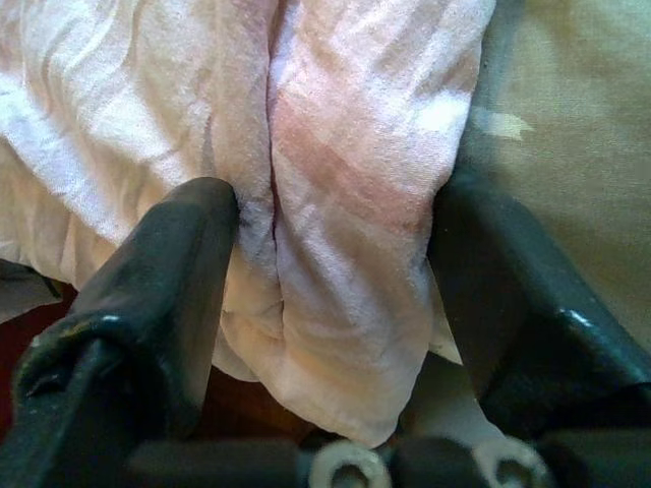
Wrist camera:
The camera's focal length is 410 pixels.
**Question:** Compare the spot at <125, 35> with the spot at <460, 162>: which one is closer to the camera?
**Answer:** The spot at <460, 162>.

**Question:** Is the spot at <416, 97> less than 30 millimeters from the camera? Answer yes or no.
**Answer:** No.

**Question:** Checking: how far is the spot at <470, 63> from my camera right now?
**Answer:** 77 millimeters.

